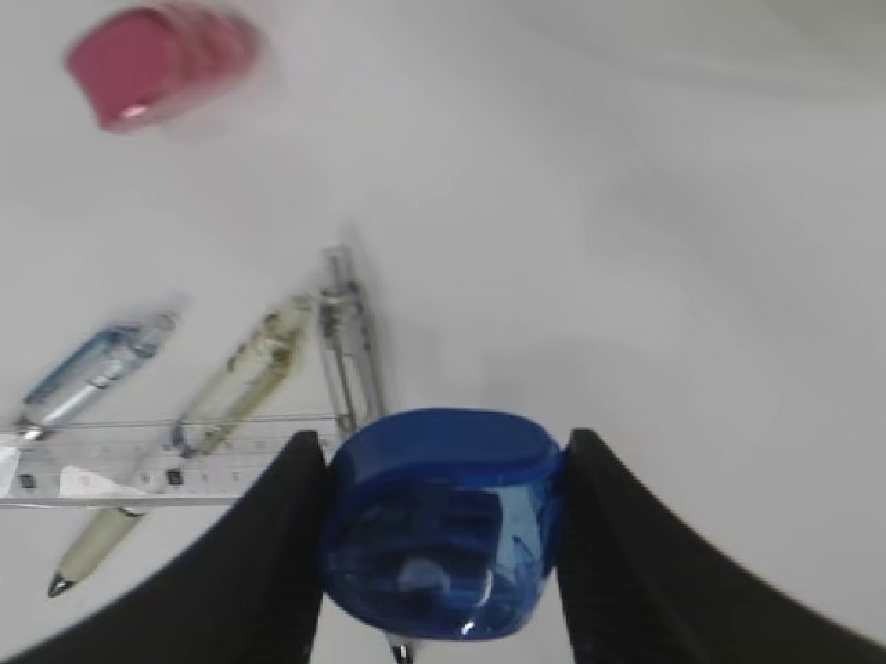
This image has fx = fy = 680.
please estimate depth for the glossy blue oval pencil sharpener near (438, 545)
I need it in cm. 10.5 cm
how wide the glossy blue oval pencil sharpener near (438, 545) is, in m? 0.035 m
